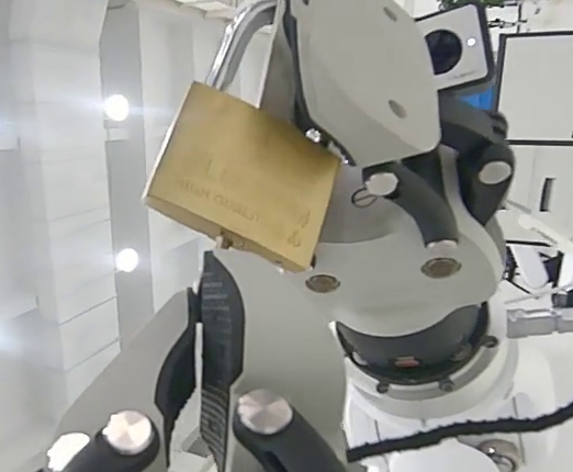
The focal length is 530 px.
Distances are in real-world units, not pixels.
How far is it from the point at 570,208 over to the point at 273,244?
around 217.4 centimeters
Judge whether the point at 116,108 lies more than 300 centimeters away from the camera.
yes
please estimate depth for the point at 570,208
around 208.5 centimeters
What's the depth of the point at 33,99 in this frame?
around 371.6 centimeters
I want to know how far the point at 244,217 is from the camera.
around 15.2 centimeters
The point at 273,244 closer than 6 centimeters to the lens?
no
